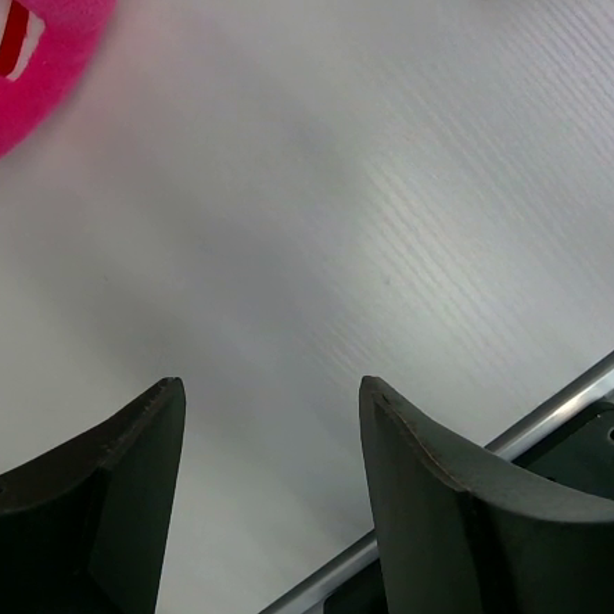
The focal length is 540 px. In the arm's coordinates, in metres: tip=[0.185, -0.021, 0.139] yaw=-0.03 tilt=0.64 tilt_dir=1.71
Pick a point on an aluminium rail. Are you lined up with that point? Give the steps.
Aluminium rail: at (609, 373)
Spot straight below the gripper: (304, 302)
Offset right in the picture ≈ 0.151 m
Offset up in the picture ≈ -0.034 m
Picture right, in the arm's axes = (cos(yaw), sin(yaw)) = (cos(-0.03), sin(-0.03)) = (1.000, -0.030)
Picture up, in the arm's axes = (-sin(yaw), cos(yaw)) = (0.030, 1.000)
Move = offset right · picture right + offset up · picture up = 0.151 · (1.000, -0.030) + (-0.034) · (0.030, 1.000) = (0.150, -0.039) m
Target = tip + move = (0.185, -0.021) + (0.150, -0.039) = (0.335, -0.060) m
Distance to move = √(0.150² + (-0.039)²) = 0.155 m
Lined up (within 0.02 m)? 0.155 ≥ 0.02, so no
